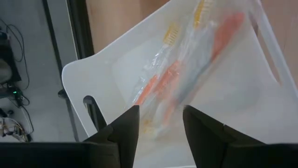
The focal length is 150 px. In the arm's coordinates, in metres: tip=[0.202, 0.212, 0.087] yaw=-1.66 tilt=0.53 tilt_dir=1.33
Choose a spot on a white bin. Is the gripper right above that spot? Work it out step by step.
White bin: at (223, 112)
Where the gripper would land: (196, 83)
Error right in the image ~ 0.035 m
Error up in the image ~ -0.032 m
Image right, in the arm's axes = (cos(yaw), sin(yaw)) = (cos(-1.66), sin(-1.66)) = (-0.089, -0.996)
Image up, in the arm's axes = (-sin(yaw), cos(yaw)) = (0.996, -0.089)
Move = error right * image right + error up * image up = 0.035 * (-0.089, -0.996) + (-0.032) * (0.996, -0.089) = (-0.035, -0.032) m
Target = tip + move = (0.202, 0.212) + (-0.035, -0.032) = (0.167, 0.180) m
Length of the move = sqrt((-0.035)**2 + (-0.032)**2) = 0.047 m
Lined up (within 0.02 m)? 0.047 >= 0.02, so no
